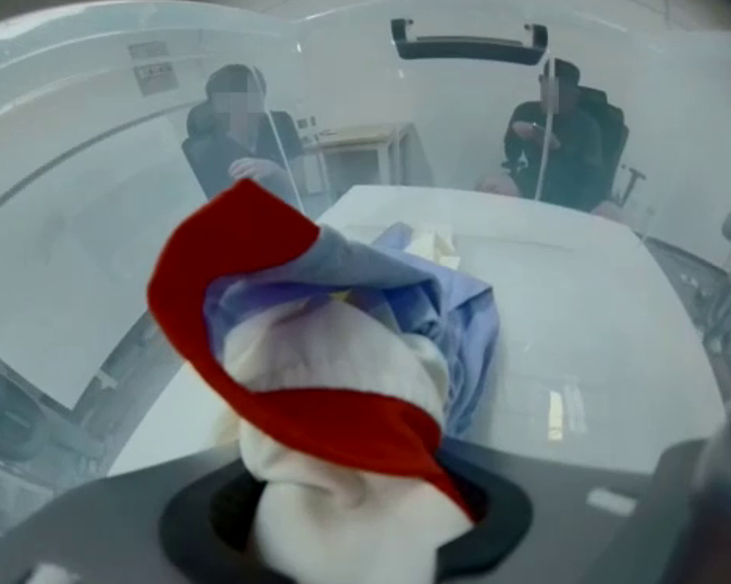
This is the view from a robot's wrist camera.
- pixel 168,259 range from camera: 62 millimeters.
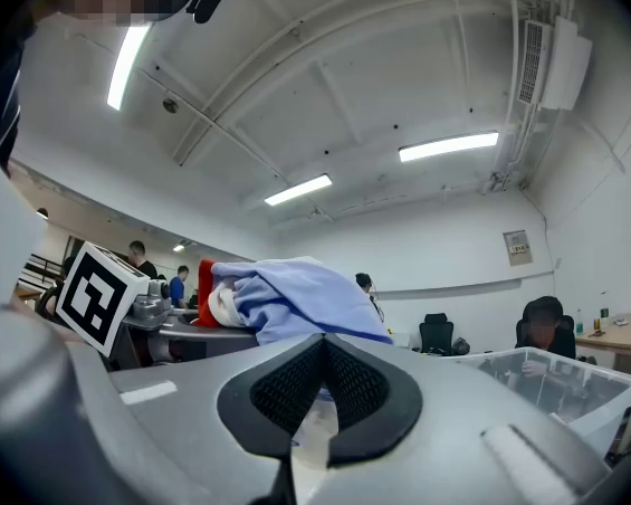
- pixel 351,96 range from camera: 1468 millimeters.
